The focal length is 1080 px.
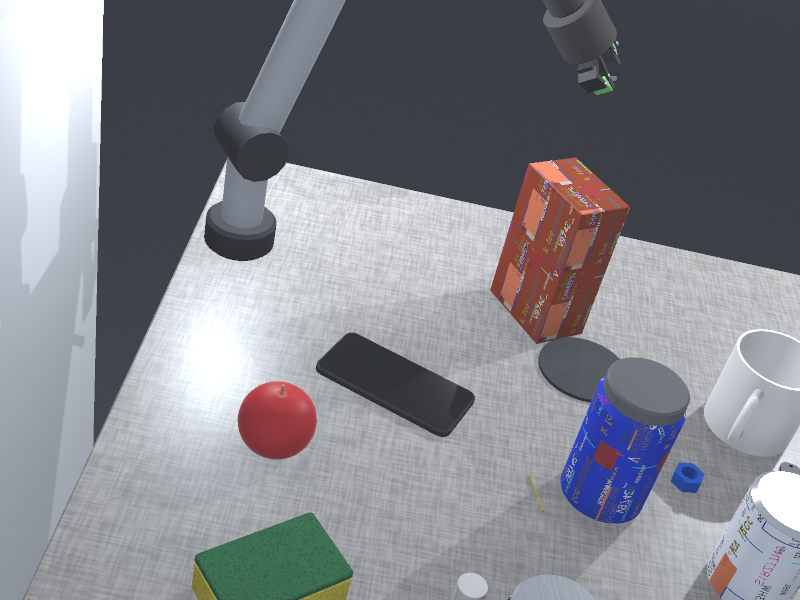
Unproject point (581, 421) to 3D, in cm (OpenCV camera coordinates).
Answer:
(18.0, 12.0, 107.0)

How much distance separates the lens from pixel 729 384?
3.498 ft

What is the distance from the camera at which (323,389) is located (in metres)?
1.035

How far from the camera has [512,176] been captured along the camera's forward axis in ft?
10.435

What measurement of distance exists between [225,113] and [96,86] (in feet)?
0.890

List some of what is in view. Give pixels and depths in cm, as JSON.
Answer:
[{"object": "jar", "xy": [624, 439], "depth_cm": 90.2}, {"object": "nut", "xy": [687, 477], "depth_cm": 103.5}]

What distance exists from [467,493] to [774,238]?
2.481 metres

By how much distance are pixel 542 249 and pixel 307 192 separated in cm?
32.7

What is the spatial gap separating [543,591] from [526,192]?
1.556ft

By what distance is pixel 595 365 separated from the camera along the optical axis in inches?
44.76

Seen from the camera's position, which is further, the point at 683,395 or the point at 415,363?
the point at 415,363

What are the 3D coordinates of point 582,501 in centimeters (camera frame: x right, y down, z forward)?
(16.2, 17.9, 95.8)

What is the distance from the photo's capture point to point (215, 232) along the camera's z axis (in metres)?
1.151

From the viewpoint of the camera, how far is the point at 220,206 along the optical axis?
118.0cm

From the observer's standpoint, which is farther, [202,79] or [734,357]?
[202,79]

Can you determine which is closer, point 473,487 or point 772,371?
point 473,487

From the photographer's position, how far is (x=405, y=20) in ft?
12.854

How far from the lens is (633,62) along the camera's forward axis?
401.2cm
